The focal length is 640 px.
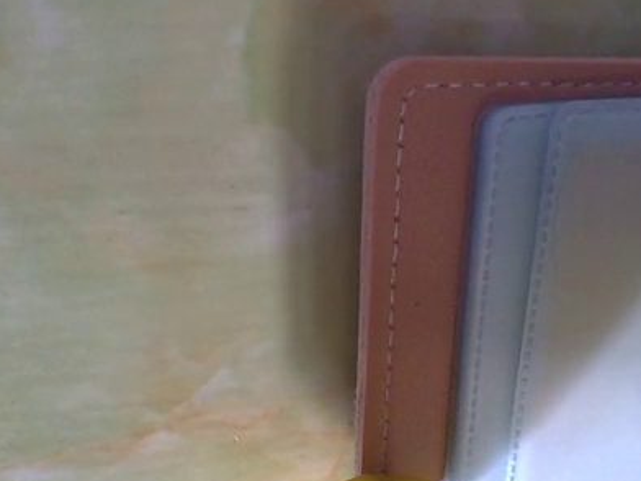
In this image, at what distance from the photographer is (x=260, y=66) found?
2.83 inches

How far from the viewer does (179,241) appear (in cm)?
7.6

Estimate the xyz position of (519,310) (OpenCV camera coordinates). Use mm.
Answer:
(28, 10, 87)

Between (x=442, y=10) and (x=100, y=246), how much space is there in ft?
0.156

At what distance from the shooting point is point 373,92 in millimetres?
74

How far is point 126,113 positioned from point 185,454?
44 mm

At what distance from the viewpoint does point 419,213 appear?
0.079 meters

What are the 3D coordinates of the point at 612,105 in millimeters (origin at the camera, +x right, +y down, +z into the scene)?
(38, -17, 80)

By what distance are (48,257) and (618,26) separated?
76mm

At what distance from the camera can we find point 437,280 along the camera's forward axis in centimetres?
8.3

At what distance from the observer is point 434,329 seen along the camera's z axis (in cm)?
8.5

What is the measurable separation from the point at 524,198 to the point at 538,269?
0.036ft

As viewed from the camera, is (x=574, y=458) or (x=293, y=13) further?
(x=574, y=458)

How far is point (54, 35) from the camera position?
0.216 ft

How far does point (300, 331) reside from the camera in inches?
3.31

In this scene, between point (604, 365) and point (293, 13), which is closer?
point (293, 13)

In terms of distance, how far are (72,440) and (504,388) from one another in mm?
58

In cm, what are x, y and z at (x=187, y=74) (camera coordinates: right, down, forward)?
(-1.4, -1.7, 7.0)

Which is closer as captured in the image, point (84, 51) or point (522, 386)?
point (84, 51)

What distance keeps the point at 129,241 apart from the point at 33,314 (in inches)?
0.53

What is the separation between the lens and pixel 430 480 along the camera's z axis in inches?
3.67
